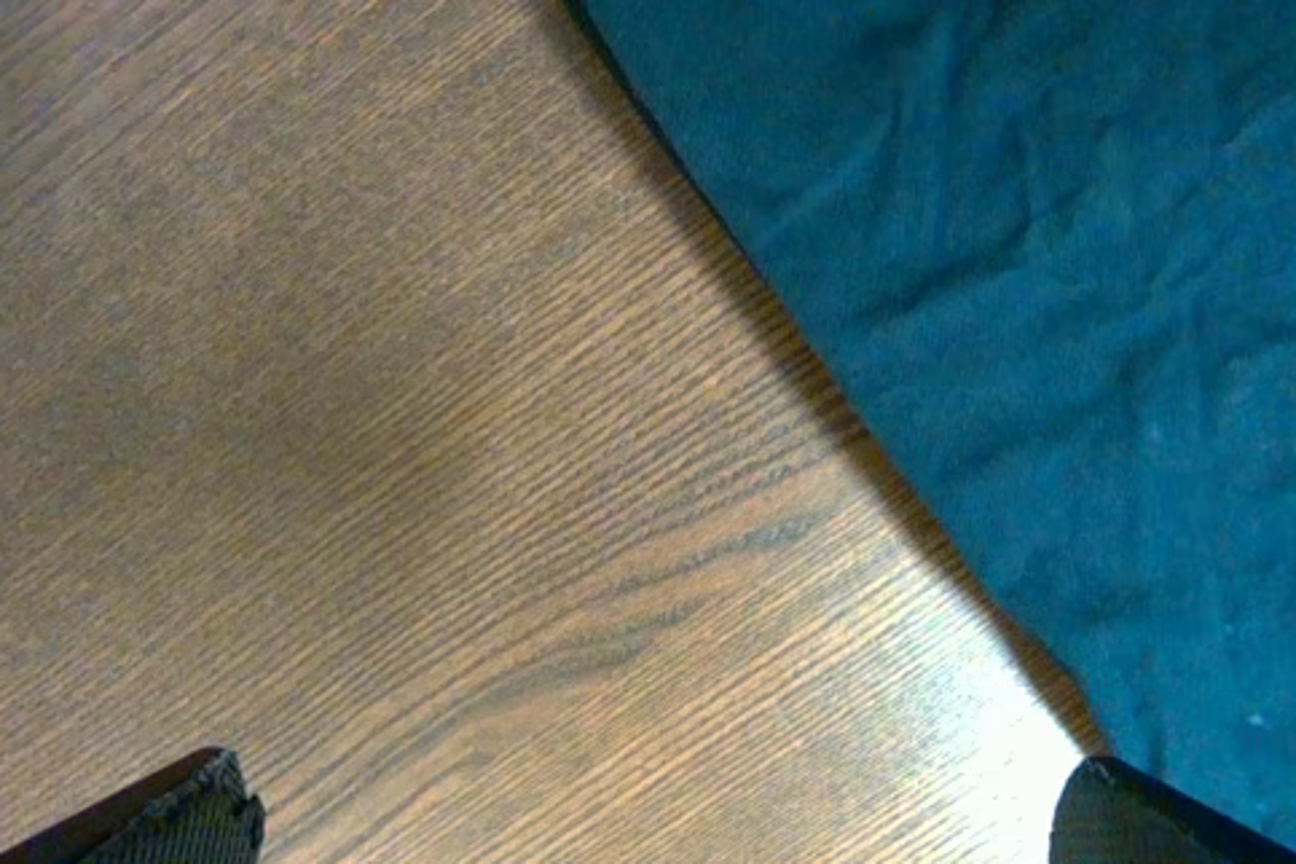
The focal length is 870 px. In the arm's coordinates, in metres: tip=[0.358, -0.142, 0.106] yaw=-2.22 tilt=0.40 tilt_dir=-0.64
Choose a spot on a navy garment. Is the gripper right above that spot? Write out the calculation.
Navy garment: pixel (1122, 226)
Going straight down, the gripper lands at: (656, 609)
Gap right in the picture ≈ 0.100 m
Gap up in the picture ≈ 0.086 m
Picture right, in the arm's axes = (cos(yaw), sin(yaw)) = (cos(-2.22), sin(-2.22)) = (-0.605, -0.797)
Picture up, in the arm's axes = (-sin(yaw), cos(yaw)) = (0.797, -0.605)
Move = gap right · picture right + gap up · picture up = 0.100 · (-0.605, -0.797) + 0.086 · (0.797, -0.605) = (0.008, -0.132) m
Goal = tip + move = (0.358, -0.142) + (0.008, -0.132) = (0.366, -0.274) m
Distance to move = √(0.008² + (-0.132)²) = 0.132 m
Lined up (within 0.02 m)? 0.132 ≥ 0.02, so no
